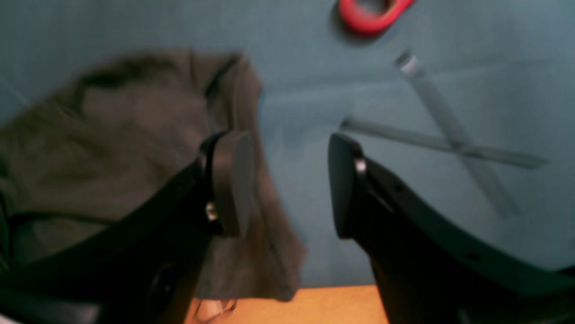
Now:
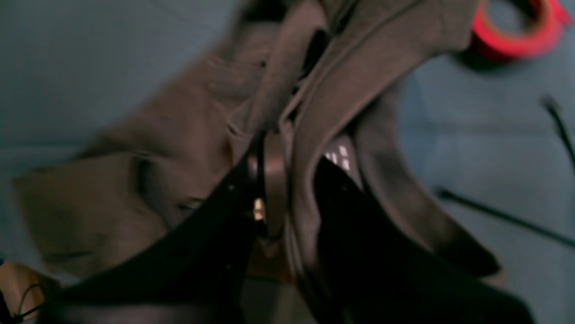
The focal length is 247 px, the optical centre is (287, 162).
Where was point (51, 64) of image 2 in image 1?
out of view
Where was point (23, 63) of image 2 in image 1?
out of view
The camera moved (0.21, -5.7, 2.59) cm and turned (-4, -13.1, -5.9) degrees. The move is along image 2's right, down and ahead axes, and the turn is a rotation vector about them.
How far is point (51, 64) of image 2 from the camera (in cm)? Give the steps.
Match in image 1: out of view, so can't triangulate
Depth by eye ~ 25.0 cm
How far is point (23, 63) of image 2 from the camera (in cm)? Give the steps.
Match in image 1: out of view, so can't triangulate
Depth by eye ~ 26.5 cm
